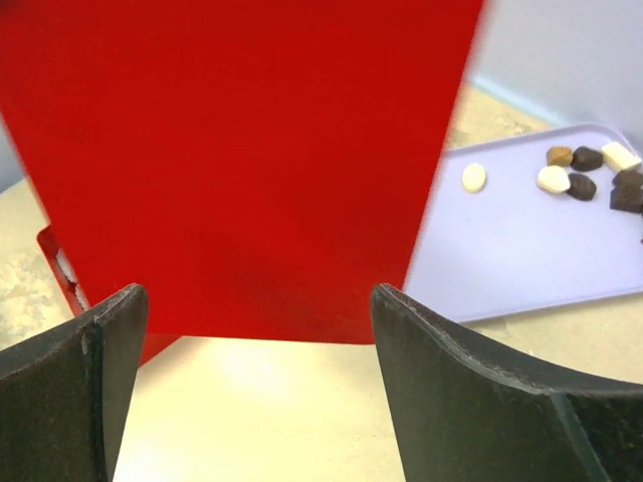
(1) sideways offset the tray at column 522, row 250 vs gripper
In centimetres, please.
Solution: 28.3 centimeters to the right, roughly.
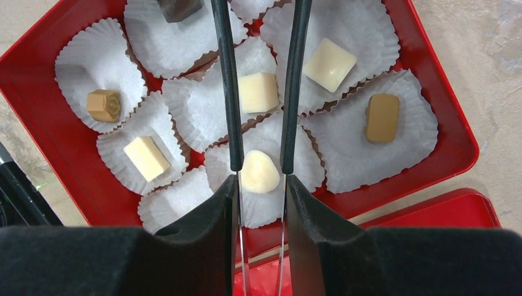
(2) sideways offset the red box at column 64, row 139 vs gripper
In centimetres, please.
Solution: 15.6 centimeters to the left, roughly.
